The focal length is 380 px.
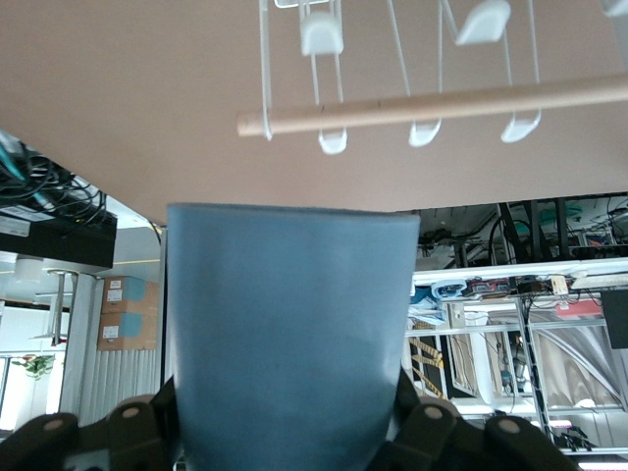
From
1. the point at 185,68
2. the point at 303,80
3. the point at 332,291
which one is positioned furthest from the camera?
the point at 303,80

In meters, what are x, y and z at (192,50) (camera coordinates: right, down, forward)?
(-0.129, -0.197, 0.392)

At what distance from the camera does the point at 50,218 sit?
2.349 feet

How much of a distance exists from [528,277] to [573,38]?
194.7 cm

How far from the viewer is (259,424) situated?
9.7 cm

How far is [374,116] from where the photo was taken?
0.715ft

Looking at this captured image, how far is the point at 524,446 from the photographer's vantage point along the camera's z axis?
0.310ft

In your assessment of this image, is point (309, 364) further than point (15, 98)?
No

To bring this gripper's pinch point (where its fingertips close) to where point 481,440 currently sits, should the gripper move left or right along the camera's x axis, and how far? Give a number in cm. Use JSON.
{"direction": "right", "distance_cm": 5.6}

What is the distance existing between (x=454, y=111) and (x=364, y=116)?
0.051m

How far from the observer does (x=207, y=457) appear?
0.105 meters

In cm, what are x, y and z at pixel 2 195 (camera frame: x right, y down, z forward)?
(-50.5, -7.1, 60.6)

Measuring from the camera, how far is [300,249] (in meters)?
0.085

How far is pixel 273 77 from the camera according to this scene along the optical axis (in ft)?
1.438

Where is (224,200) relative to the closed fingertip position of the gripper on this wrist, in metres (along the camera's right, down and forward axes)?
(-0.182, -0.143, 0.624)

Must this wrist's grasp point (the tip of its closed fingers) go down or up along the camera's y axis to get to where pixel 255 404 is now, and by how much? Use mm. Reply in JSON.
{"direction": "up", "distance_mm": 20}

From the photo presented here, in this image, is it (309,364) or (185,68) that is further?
(185,68)

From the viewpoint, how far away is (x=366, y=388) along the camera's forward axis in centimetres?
10.1

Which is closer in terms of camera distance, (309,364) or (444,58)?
(309,364)

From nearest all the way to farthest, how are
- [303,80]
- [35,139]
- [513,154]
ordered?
[303,80] < [35,139] < [513,154]

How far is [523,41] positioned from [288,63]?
10.00 inches

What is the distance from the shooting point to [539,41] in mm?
407

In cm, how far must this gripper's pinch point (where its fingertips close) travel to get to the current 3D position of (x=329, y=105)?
15.1

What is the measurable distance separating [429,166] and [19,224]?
764 millimetres

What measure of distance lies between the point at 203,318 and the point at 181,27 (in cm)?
36.4

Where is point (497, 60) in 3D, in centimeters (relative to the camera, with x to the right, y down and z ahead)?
(20.7, -20.5, 43.2)

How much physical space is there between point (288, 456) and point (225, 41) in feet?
1.296
